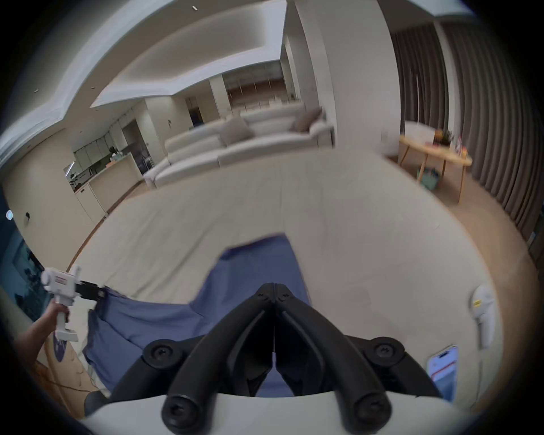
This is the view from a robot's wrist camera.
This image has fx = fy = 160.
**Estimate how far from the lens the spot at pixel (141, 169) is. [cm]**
About 385 cm

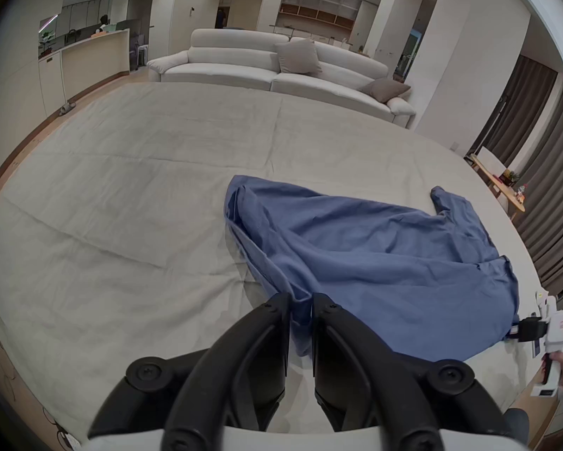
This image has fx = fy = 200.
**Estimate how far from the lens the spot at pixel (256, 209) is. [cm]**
About 27 cm

